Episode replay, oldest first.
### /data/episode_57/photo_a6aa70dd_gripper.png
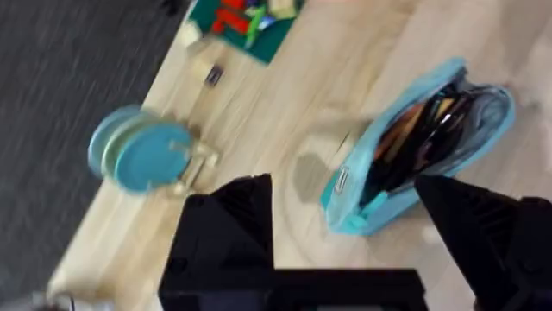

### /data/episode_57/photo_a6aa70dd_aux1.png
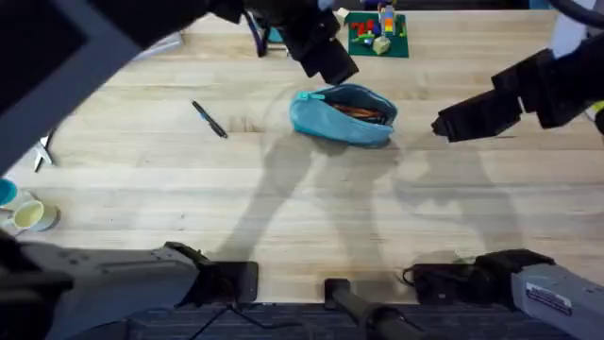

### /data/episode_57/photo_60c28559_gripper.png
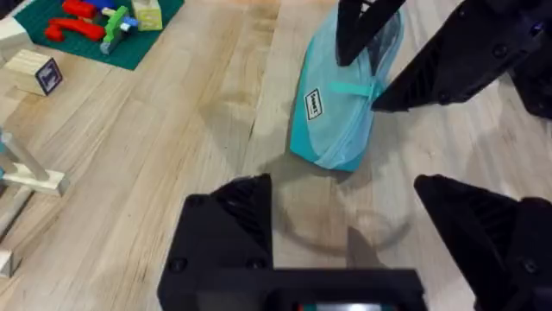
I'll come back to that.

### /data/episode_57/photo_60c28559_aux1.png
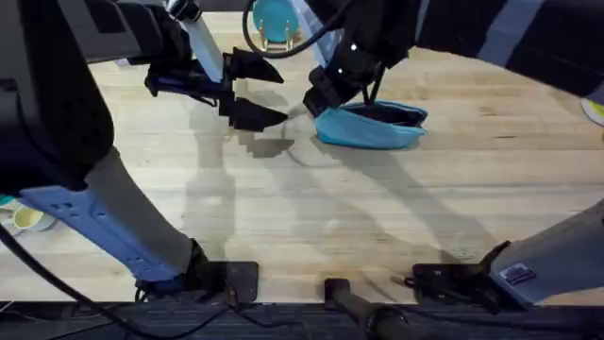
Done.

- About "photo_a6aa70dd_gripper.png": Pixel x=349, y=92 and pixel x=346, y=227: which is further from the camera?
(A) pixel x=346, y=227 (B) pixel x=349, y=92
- (B)
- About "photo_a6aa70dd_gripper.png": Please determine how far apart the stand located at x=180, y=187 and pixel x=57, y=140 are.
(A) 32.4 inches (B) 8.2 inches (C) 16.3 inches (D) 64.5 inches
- (D)
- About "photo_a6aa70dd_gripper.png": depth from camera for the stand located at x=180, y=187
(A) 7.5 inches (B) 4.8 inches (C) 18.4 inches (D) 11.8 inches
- (C)
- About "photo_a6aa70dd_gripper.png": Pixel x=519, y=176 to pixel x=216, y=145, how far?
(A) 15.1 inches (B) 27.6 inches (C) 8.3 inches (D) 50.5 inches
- (A)
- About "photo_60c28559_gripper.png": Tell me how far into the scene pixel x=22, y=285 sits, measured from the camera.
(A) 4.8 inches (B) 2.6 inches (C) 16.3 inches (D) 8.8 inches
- (D)
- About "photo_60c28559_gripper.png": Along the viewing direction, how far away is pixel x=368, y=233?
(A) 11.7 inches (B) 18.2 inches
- (A)
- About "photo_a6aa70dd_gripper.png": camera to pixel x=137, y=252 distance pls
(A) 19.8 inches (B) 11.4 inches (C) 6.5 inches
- (A)
